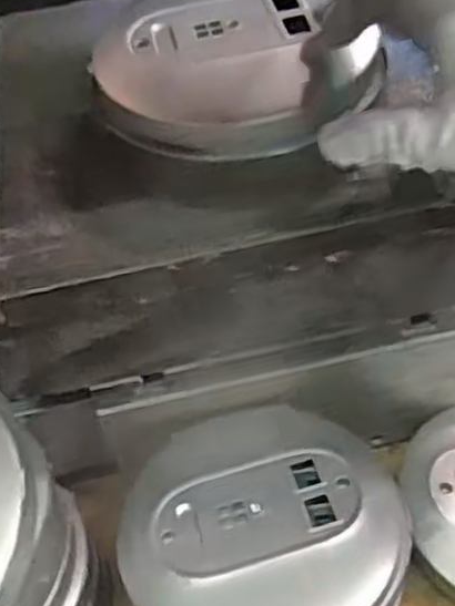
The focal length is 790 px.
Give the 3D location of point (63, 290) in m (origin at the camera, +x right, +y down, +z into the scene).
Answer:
(-0.072, -0.005, 0.356)

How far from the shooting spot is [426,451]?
45.2cm

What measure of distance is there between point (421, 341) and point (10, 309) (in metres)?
0.22

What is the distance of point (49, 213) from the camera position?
38.4 cm

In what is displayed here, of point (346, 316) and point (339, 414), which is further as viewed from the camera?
point (339, 414)

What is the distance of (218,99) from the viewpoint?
353 mm

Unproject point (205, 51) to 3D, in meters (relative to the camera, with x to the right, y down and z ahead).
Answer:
(-0.010, -0.118, 0.369)

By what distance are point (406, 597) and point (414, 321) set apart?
14.9 centimetres

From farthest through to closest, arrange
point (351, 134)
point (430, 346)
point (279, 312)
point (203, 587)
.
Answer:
point (430, 346)
point (279, 312)
point (203, 587)
point (351, 134)

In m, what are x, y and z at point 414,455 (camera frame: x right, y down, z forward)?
(0.108, 0.089, 0.452)

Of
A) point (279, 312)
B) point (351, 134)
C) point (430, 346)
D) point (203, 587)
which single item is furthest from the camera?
point (430, 346)

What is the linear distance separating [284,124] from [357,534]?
0.632ft

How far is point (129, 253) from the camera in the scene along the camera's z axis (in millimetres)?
351

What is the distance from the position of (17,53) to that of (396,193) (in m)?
0.25

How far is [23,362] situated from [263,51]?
0.612 feet

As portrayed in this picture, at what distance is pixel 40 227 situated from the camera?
0.38 m

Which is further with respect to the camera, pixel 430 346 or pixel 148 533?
pixel 430 346

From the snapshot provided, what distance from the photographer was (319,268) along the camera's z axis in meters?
0.37

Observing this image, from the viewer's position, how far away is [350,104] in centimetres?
36.7

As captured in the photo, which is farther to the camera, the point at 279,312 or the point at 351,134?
the point at 279,312

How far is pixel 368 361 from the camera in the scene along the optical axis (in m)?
0.45

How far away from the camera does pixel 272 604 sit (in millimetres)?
354

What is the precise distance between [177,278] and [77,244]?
0.154 ft
